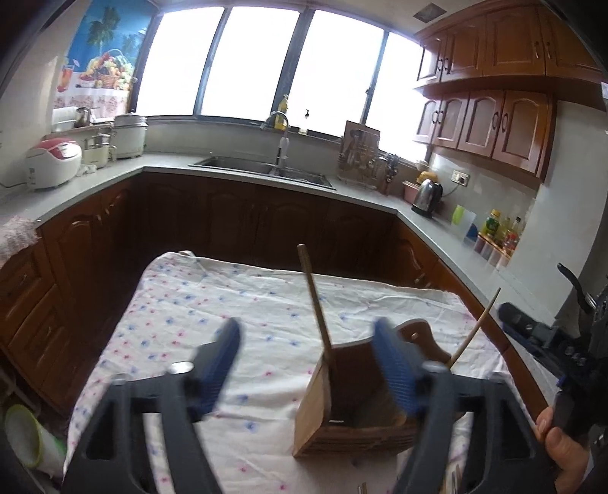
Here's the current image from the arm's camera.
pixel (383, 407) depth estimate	18.3 centimetres
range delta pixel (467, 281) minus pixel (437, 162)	-97.1 centimetres
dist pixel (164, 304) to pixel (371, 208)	107.3 centimetres
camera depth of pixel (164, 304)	34.3 centimetres
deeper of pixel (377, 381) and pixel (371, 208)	pixel (371, 208)
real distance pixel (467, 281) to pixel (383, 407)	64.5 centimetres
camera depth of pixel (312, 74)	134.1 centimetres
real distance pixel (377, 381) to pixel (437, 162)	196.7 centimetres
